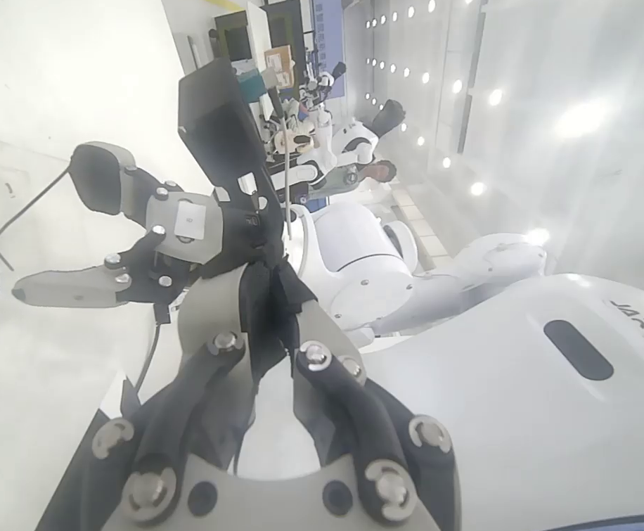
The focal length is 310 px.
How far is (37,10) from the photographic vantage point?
0.276m

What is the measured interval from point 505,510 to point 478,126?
582.6 cm

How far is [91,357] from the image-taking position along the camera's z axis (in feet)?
0.964

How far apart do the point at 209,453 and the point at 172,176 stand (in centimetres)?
54.7

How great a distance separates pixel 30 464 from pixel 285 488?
30.3cm

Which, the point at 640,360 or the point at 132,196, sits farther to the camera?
the point at 640,360

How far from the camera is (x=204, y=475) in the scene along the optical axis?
59 millimetres

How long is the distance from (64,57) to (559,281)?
1.956 feet

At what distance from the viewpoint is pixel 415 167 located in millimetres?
6484

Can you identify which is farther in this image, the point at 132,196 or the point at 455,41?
the point at 455,41

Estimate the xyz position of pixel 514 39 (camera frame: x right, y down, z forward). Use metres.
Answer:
(2.410, -2.902, 4.536)

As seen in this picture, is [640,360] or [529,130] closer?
[640,360]

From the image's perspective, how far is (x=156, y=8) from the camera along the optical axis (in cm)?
52.3

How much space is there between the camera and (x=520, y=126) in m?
4.654

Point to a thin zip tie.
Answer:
(28, 205)

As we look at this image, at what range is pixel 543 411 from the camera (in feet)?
1.022

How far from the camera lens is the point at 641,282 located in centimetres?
386.1

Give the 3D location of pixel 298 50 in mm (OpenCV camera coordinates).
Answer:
(-210, -1646, 2454)
